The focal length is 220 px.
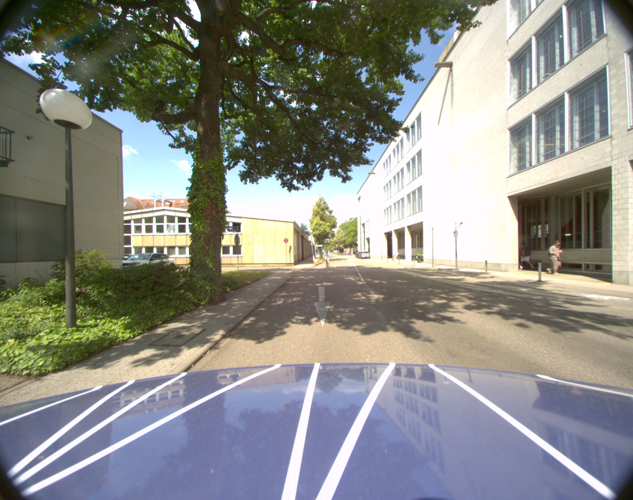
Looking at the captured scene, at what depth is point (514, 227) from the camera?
45.1 feet

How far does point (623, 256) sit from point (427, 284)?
7162 mm

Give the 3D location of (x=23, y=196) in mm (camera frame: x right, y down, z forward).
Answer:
(-10314, -1947, 7781)

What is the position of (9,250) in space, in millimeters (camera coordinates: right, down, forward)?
(-10525, -70, 7599)

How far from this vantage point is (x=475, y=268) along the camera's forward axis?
659 inches

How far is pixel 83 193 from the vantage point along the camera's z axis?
9766 millimetres

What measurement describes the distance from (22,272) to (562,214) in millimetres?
26494

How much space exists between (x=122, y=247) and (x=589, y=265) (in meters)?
25.1

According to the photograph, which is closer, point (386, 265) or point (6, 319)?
point (6, 319)

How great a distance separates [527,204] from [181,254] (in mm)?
31762

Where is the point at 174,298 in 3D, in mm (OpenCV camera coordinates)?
(-3462, 1121, 5359)

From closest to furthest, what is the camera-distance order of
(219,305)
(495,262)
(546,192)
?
1. (219,305)
2. (546,192)
3. (495,262)

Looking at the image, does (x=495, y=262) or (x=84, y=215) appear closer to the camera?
(x=84, y=215)

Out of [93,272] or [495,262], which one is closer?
[93,272]

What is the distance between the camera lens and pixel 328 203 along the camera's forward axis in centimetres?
3954

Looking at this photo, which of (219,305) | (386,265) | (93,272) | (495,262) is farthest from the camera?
(386,265)

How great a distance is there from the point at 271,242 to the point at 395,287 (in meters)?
17.5

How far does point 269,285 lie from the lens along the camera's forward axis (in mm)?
10926

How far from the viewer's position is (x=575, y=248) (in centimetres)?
1282

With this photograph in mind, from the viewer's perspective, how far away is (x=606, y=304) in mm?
6163

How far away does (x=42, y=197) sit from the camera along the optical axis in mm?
8326

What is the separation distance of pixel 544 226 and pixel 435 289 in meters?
15.9

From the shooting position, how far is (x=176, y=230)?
24.6 metres
